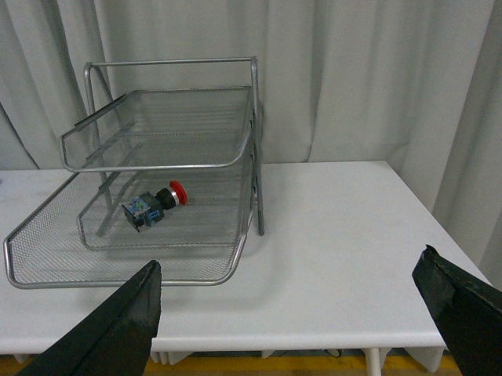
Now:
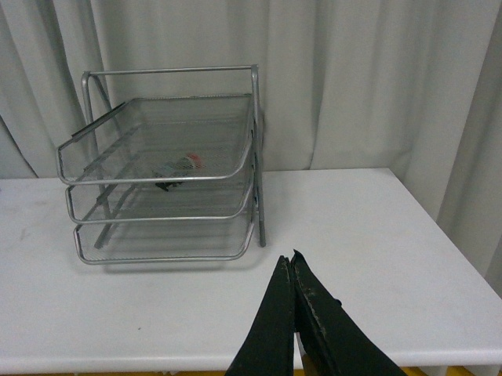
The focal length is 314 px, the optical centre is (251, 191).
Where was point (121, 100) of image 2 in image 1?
[122, 92]
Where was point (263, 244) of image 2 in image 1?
[261, 233]
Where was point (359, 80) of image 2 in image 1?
[357, 73]
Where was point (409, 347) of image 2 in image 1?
[401, 328]
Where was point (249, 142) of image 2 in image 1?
[248, 132]
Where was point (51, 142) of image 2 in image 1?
[53, 133]
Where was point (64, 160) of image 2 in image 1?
[68, 148]
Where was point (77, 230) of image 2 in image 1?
[80, 217]
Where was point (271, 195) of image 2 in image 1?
[269, 186]
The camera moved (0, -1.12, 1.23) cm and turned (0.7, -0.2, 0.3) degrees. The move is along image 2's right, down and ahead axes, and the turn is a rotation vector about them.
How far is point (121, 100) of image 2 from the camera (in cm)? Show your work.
Match in image 1: (122, 92)
Lens distortion: small
Corrected for the turn = (122, 92) rotated by (-0.7, 0.2, -0.3) degrees = (123, 97)
Disparity in y = 97 − 100 = -3 px, too small to triangulate
Depth ≈ 63.5 cm
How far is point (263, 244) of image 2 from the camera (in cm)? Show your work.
Match in image 1: (261, 233)
Lens distortion: small
Corrected for the turn = (261, 233) rotated by (-0.7, 0.2, -0.3) degrees = (262, 237)
Disparity in y = 237 − 244 = -7 px, too small to triangulate
Depth ≈ 51.7 cm
